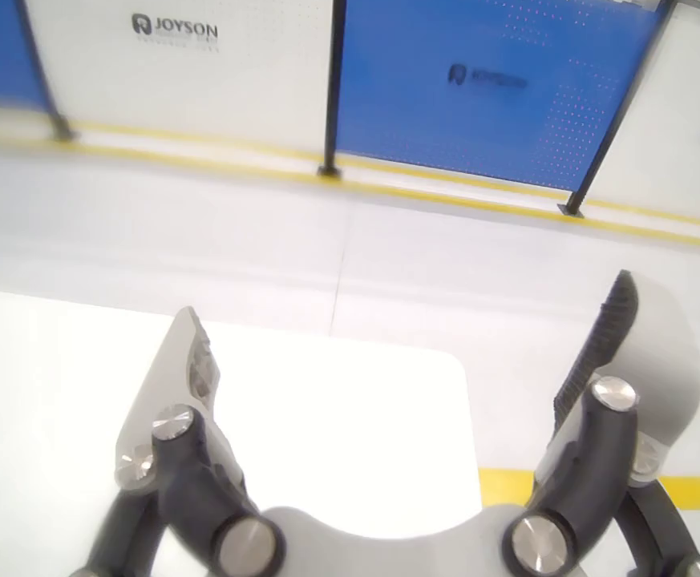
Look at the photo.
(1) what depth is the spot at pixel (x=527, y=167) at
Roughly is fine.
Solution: Around 2.0 m.
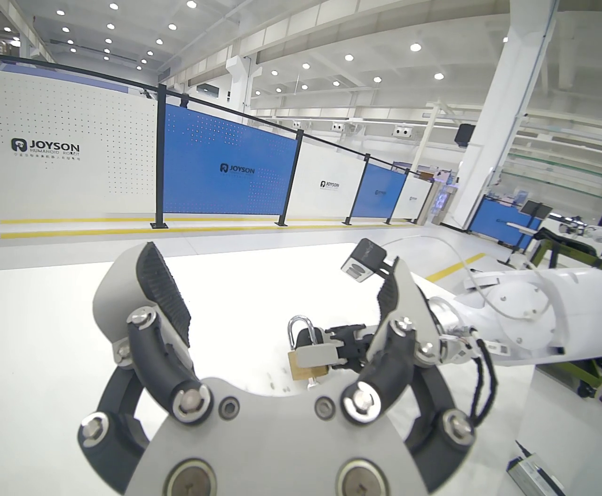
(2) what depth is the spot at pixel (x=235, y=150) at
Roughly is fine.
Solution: Around 2.2 m.
